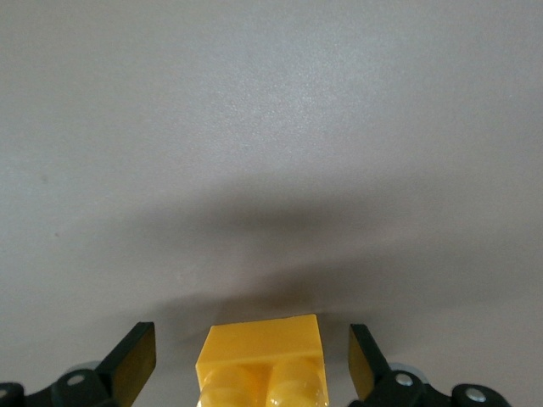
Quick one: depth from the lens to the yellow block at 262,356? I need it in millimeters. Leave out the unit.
161
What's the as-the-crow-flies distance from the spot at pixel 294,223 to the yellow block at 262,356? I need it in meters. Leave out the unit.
0.070
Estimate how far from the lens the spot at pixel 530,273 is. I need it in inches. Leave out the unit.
7.2
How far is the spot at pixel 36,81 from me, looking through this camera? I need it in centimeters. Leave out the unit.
17.1
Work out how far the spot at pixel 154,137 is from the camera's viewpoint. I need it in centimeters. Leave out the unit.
17.5
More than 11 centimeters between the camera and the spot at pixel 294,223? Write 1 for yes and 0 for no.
1
